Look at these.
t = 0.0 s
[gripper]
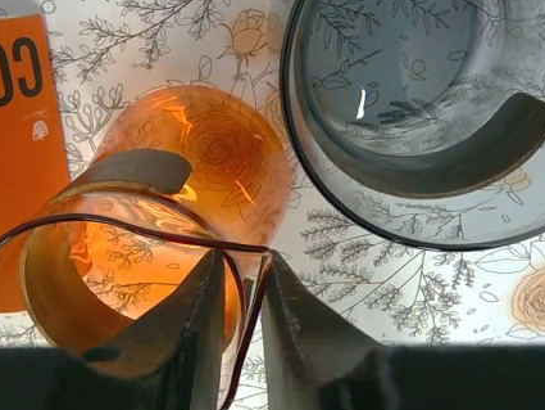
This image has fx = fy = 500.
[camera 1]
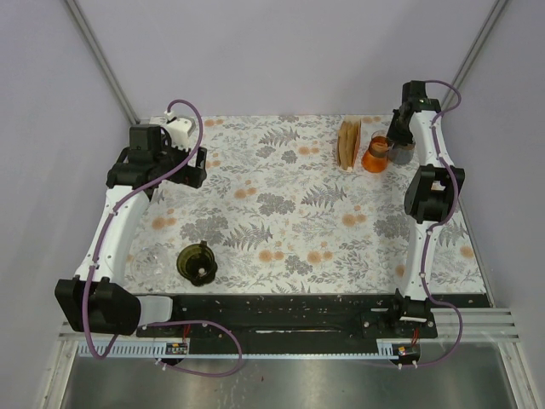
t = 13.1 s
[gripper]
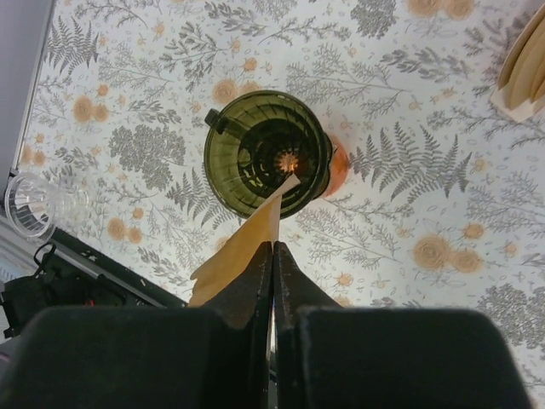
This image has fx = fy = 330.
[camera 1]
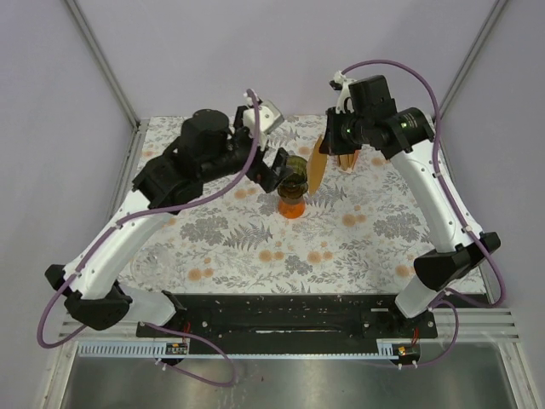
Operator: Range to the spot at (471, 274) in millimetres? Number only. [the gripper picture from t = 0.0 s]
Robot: 254
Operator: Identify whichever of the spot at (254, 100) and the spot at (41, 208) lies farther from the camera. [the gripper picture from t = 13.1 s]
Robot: spot at (41, 208)
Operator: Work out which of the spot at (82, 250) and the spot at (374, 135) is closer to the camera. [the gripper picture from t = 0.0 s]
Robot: spot at (82, 250)
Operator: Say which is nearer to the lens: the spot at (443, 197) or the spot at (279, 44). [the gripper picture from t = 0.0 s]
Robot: spot at (443, 197)
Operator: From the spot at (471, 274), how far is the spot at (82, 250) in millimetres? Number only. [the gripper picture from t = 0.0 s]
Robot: 187
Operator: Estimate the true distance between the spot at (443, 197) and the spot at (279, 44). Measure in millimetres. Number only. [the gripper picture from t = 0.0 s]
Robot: 123
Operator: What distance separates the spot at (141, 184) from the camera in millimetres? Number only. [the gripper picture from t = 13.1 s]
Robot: 559
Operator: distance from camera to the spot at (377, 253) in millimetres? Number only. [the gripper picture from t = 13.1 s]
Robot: 447
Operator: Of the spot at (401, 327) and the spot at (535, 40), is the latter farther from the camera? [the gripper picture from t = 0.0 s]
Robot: No.
